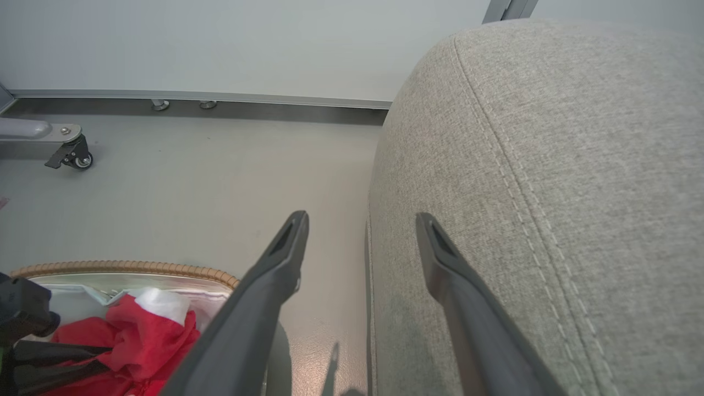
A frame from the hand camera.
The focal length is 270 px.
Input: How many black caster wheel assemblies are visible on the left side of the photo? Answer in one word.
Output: One
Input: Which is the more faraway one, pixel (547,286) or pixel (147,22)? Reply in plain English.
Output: Pixel (147,22), it's more distant.
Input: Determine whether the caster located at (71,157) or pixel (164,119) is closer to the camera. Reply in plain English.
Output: The caster located at (71,157) is in front.
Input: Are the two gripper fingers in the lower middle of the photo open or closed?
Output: Open
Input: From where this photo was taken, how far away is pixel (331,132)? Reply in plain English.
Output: 60.7 centimeters.
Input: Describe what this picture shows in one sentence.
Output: Two dark gripper fingers reach over a grey floor beside a light grey fabric-covered piece of furniture, with a basket holding red and white cloth at the lower left, where another dark gripper is partly visible.
